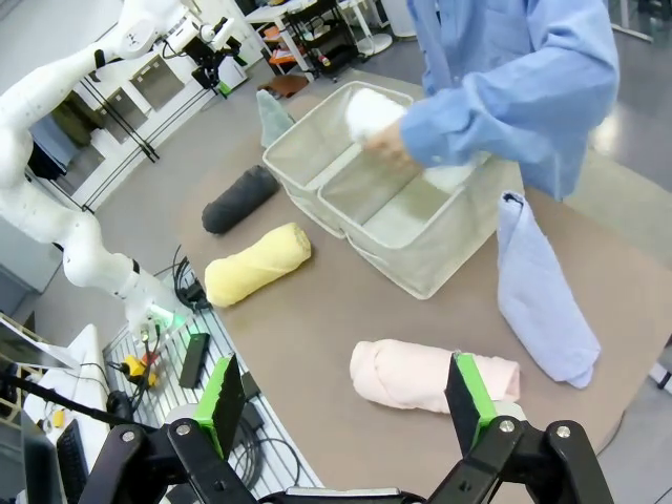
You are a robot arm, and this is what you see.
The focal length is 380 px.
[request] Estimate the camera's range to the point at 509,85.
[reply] Approximately 39.1 centimeters
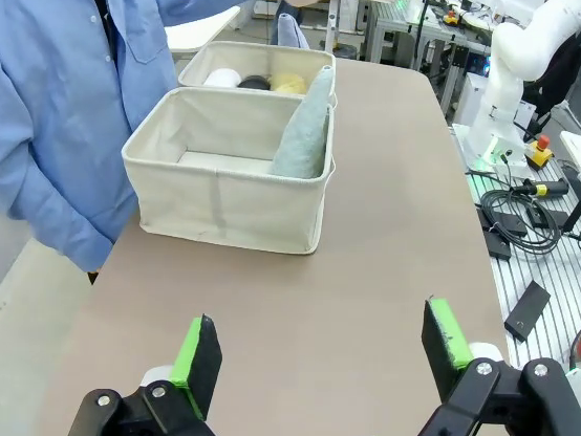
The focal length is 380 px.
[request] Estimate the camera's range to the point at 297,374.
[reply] Approximately 42.8 centimeters
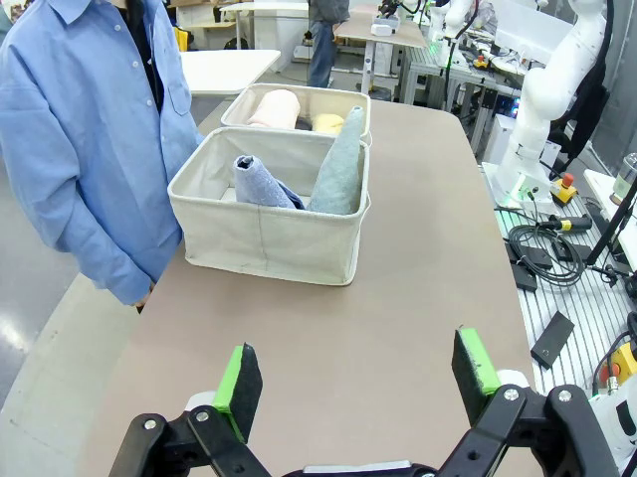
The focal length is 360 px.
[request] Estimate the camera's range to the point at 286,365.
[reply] Approximately 45.5 centimeters
